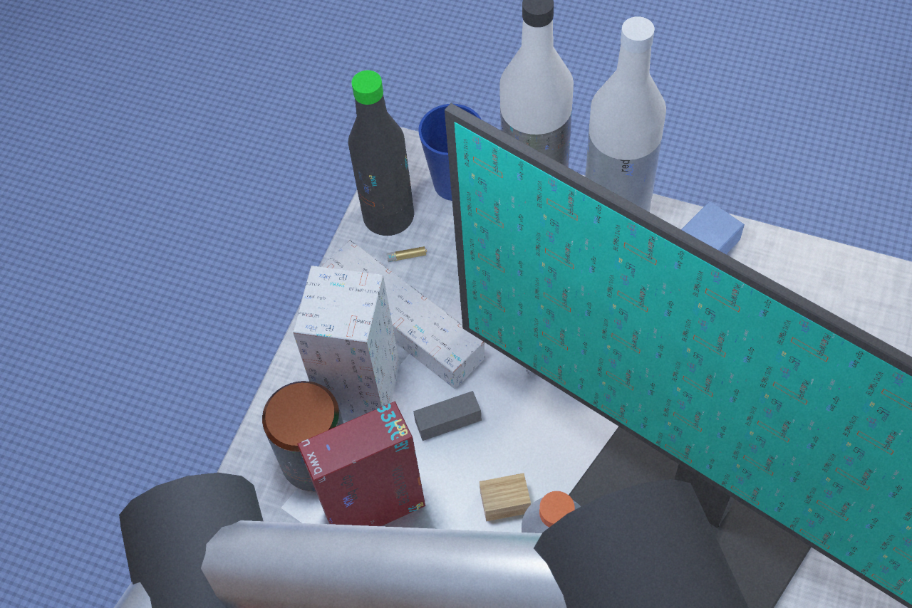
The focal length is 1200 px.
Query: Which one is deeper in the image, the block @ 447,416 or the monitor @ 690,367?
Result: That would be the block.
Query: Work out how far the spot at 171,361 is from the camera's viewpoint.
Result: 2.19 m.
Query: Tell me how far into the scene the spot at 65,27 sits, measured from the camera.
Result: I'd say 2.62 m.
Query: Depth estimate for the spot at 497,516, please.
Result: Its depth is about 1.19 m.
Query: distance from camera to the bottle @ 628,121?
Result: I'd say 1.19 m.
